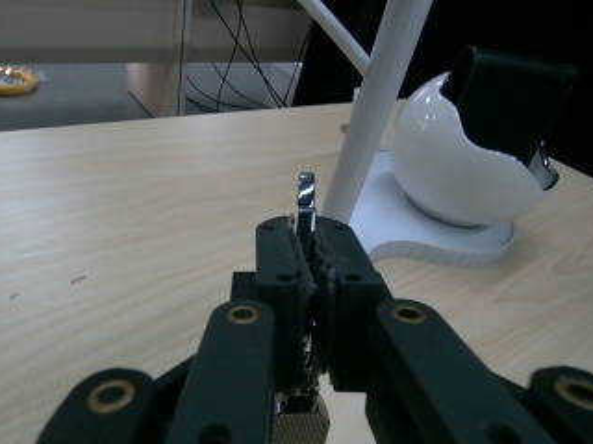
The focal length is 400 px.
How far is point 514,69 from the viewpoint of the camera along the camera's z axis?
11.80 inches

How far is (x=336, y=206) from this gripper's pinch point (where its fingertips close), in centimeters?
14.4

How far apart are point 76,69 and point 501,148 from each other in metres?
2.384

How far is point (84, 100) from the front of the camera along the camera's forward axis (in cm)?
184.3

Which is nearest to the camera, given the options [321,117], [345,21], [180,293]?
[180,293]

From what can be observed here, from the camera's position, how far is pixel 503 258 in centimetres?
34.9

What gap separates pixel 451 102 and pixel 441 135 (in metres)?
0.030

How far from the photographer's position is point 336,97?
1554 millimetres

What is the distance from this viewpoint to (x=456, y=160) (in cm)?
29.3

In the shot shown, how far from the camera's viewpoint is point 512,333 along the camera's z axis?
10.90 inches

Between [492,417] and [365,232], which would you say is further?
[365,232]

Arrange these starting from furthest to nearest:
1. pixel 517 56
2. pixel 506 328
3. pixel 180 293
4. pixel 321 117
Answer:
1. pixel 321 117
2. pixel 517 56
3. pixel 506 328
4. pixel 180 293

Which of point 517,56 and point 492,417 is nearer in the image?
point 492,417

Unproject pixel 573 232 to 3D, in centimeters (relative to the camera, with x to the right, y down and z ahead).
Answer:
(27.2, 1.0, 41.4)

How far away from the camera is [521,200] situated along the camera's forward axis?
0.995ft

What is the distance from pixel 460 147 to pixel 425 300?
110 mm

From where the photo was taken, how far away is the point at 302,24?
1.739m

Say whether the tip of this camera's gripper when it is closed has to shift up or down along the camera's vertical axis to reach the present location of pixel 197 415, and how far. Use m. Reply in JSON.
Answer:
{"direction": "down", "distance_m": 0.017}

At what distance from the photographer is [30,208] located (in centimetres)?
26.4

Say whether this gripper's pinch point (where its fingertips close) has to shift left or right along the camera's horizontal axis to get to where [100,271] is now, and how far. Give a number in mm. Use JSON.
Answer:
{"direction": "left", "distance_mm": 120}

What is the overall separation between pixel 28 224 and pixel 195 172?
0.451ft

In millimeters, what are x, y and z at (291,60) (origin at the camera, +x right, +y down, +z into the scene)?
(-24, -738, 1829)

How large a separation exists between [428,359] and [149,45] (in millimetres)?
1649

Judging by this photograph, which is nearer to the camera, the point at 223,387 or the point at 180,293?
the point at 223,387

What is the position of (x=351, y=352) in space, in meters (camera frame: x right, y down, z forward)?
(0.011, 0.027, 0.083)

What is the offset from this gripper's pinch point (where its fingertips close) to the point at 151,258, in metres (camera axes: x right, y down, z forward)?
(-0.095, 0.016, 0.139)

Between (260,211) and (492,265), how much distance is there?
193 millimetres
